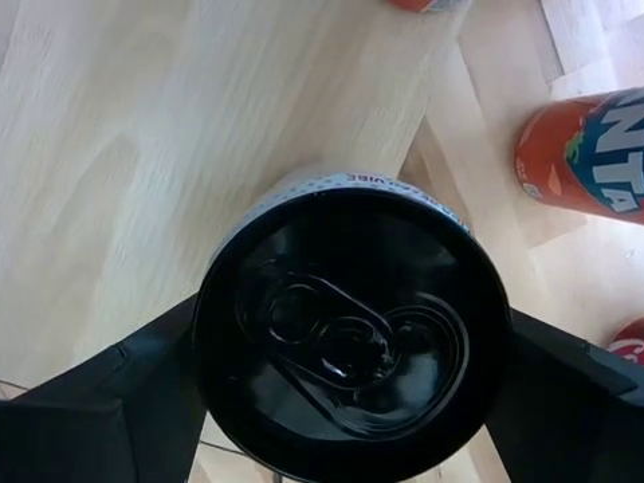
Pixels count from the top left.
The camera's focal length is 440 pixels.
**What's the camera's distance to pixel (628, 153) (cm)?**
18.6 centimetres

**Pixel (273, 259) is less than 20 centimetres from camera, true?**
yes

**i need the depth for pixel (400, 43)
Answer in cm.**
21.5 centimetres

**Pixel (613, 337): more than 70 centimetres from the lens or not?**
no

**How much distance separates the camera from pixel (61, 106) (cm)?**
20.3 centimetres

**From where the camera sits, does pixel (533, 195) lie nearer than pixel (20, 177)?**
no

